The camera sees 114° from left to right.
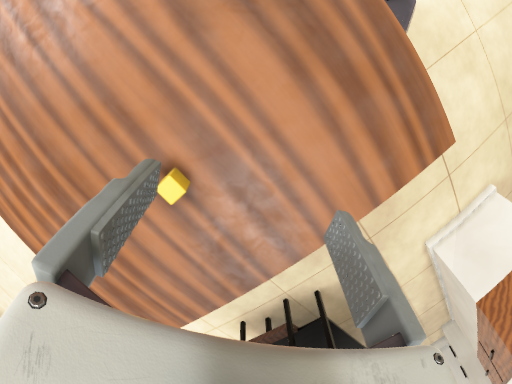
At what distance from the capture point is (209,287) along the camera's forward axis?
392 mm

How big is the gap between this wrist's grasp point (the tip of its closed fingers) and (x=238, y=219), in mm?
194

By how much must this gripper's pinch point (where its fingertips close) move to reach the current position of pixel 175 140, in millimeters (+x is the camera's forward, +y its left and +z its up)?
(143, 90, 67)

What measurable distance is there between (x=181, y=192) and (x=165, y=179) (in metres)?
0.024

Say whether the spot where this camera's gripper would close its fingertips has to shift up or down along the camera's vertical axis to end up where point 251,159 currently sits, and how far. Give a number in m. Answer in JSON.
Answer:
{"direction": "up", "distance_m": 0.045}

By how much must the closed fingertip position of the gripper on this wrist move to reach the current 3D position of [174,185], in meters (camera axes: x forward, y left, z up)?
(0.137, 0.088, 0.014)

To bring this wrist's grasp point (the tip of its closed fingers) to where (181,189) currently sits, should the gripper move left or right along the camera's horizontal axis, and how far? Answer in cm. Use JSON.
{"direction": "left", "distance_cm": 8.1}

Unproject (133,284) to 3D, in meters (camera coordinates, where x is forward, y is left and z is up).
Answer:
(0.390, 0.212, -0.160)

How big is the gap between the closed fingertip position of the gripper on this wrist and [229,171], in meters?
0.167

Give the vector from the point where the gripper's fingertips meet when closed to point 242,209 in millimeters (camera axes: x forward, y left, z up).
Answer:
(185, 13, -16)

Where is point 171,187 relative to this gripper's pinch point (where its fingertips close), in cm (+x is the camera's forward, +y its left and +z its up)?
(13.8, 9.2, 1.1)

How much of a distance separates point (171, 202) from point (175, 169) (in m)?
0.040

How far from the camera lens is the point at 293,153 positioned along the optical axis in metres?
0.300

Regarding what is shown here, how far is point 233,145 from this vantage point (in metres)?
0.294

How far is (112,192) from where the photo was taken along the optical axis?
9.3 centimetres

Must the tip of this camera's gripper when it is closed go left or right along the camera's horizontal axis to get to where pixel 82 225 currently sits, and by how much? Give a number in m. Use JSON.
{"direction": "left", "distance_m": 0.052}

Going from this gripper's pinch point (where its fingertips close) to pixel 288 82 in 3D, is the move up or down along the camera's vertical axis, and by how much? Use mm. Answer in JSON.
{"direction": "up", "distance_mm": 127}

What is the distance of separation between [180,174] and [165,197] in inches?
1.32

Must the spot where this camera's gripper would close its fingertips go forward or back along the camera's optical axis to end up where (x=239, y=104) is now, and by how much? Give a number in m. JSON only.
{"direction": "forward", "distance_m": 0.128}

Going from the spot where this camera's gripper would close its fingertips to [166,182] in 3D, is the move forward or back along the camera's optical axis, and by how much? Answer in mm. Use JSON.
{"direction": "forward", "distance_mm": 135}
